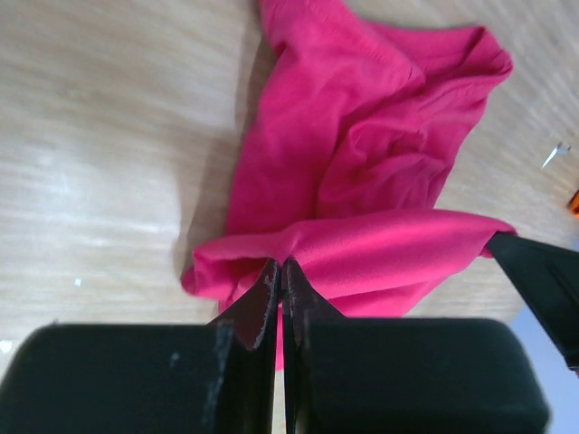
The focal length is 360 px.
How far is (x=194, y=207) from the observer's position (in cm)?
20.7

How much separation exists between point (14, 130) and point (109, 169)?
0.040 m

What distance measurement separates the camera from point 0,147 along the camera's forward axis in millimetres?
146

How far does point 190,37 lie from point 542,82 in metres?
0.321

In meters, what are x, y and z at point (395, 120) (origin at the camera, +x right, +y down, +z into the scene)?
(0.067, -0.062, 0.224)

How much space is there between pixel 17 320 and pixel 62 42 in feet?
0.472

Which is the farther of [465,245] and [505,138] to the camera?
[505,138]

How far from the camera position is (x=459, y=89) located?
24.1 cm

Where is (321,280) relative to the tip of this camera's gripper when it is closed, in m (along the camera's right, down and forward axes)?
(0.019, 0.012, 0.026)

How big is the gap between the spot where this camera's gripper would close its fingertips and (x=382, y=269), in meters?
0.068

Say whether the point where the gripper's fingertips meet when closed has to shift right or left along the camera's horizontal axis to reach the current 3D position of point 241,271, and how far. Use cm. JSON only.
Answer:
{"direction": "left", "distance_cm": 2.5}

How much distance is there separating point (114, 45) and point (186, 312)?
0.168 metres

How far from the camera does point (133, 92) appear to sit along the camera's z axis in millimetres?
161

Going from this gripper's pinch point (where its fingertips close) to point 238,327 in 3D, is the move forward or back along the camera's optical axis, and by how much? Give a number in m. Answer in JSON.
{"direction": "back", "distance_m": 0.073}

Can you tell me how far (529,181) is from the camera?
1.338ft

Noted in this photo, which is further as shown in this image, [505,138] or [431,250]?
[505,138]

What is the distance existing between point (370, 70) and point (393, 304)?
141 mm

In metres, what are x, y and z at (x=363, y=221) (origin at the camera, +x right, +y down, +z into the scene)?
(0.038, 0.002, 0.186)

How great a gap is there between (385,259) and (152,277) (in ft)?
0.454

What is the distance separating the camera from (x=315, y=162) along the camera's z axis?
219 millimetres

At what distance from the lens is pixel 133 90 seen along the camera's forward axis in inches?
6.31

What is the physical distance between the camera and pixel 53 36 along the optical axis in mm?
137

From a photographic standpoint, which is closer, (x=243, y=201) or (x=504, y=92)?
(x=243, y=201)

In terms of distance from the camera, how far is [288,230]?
175 millimetres

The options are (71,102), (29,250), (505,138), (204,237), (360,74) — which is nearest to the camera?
(71,102)

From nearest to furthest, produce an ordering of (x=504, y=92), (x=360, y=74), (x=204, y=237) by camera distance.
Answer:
1. (x=360, y=74)
2. (x=204, y=237)
3. (x=504, y=92)

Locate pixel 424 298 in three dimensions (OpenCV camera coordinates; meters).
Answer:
(0.161, 0.096, 0.425)
